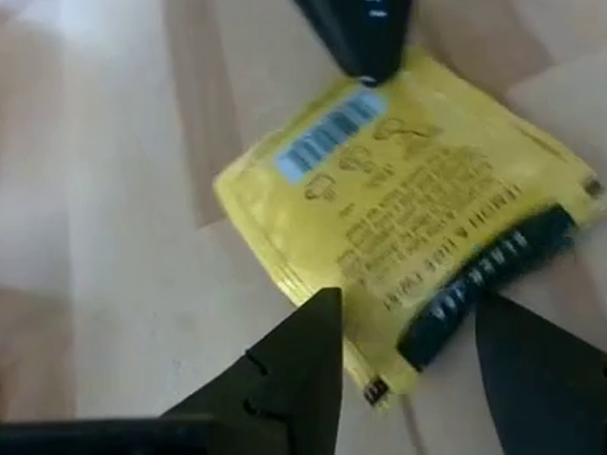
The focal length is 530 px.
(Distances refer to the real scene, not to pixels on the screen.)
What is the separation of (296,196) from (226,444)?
8.7cm

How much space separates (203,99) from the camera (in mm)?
154

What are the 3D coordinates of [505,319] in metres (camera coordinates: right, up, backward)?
(0.035, -0.016, -0.088)

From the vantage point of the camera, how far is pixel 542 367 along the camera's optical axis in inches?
2.85

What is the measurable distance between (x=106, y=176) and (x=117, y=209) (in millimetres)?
13

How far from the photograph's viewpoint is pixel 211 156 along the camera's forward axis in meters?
0.15

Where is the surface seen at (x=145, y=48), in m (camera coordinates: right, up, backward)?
(-0.049, 0.056, -0.172)

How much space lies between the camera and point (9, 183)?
0.595 feet

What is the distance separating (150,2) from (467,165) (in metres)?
0.12

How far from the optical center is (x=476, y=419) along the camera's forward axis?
97 millimetres

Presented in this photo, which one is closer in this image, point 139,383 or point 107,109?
point 139,383

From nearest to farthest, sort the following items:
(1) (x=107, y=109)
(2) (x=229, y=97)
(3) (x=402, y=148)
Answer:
(3) (x=402, y=148), (2) (x=229, y=97), (1) (x=107, y=109)

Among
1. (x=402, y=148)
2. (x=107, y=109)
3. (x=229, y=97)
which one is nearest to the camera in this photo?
(x=402, y=148)

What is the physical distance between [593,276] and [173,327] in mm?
96

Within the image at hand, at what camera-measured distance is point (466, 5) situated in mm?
124

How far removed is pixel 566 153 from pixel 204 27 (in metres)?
0.11

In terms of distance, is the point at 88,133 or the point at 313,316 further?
the point at 88,133

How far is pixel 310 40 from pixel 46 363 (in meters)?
0.11

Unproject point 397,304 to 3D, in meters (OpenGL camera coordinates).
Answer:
(0.019, -0.016, -0.106)

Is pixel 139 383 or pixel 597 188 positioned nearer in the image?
pixel 597 188

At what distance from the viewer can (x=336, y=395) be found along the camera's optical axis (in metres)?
0.09

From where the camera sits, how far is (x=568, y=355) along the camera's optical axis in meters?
0.07

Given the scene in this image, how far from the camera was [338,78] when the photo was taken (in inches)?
5.31
